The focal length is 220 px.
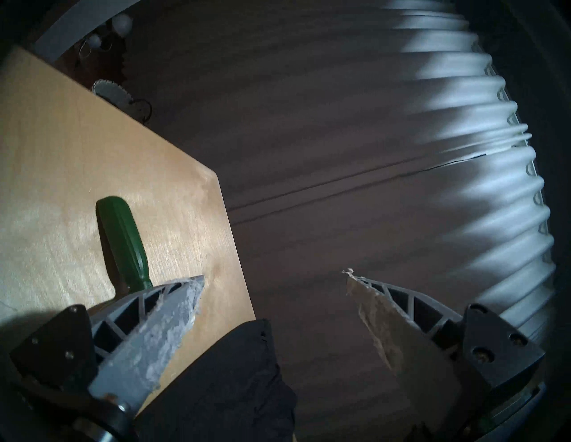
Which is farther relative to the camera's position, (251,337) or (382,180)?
(382,180)

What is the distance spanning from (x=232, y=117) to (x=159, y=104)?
0.51 m

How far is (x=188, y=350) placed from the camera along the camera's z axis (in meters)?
0.27

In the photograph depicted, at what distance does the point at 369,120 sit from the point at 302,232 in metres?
0.76

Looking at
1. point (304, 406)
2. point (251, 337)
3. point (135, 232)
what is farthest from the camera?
point (304, 406)

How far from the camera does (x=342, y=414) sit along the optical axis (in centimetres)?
114.8

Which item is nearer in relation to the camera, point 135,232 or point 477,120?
point 135,232

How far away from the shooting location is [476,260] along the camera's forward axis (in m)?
1.20

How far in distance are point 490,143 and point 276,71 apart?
1.47 metres

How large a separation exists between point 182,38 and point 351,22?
1.18 metres

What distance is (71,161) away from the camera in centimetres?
16.3

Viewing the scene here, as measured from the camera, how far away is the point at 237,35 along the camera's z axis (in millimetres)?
1274

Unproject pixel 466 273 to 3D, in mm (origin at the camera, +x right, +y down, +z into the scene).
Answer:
(1117, 327, 1196)

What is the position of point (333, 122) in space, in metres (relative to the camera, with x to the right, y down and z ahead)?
(0.279, -0.572, 1.226)

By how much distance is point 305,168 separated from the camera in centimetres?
122.6

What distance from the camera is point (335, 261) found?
1.23m

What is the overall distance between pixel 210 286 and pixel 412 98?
4.949 ft

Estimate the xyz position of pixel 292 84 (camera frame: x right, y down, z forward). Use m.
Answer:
(0.044, -0.825, 1.243)

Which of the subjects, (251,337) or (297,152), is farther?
(297,152)

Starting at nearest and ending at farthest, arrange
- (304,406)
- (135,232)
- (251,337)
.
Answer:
(135,232), (251,337), (304,406)

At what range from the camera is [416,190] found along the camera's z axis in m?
1.21

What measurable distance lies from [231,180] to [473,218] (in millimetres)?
1502

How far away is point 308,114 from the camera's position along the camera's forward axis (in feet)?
4.04
